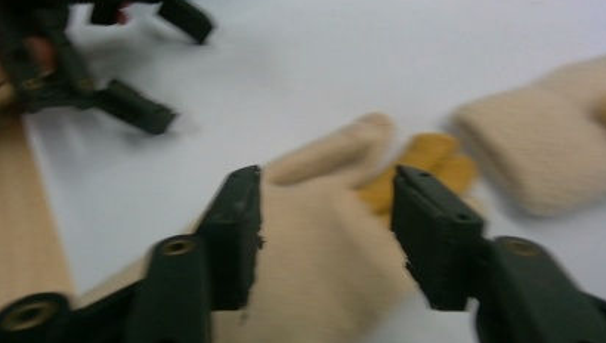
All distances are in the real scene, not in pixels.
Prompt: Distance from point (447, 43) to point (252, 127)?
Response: 16.0 cm

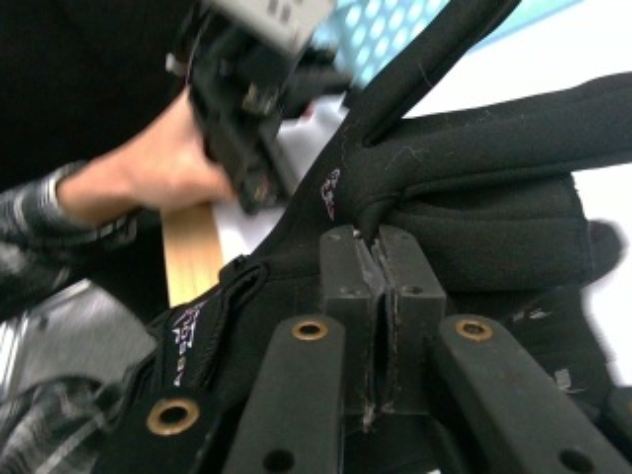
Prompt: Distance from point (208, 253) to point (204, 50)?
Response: 14.2 cm

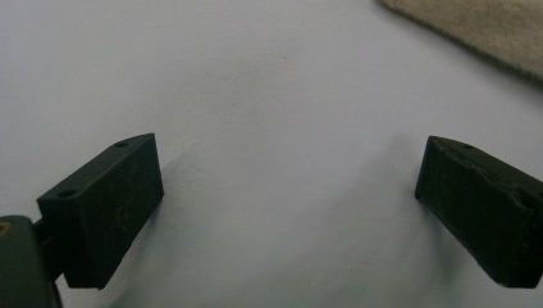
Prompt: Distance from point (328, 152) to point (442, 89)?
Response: 6.1 cm

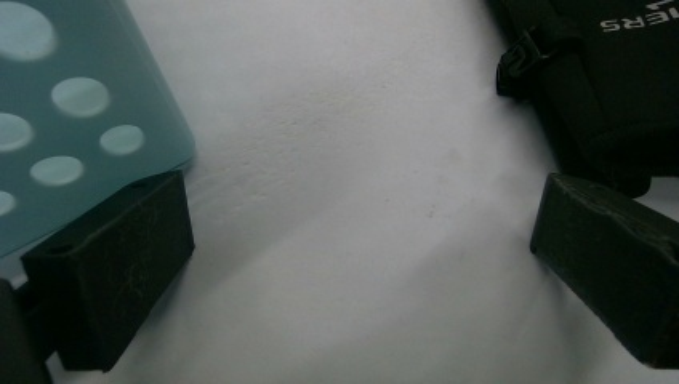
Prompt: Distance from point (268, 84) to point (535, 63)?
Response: 8.4 cm

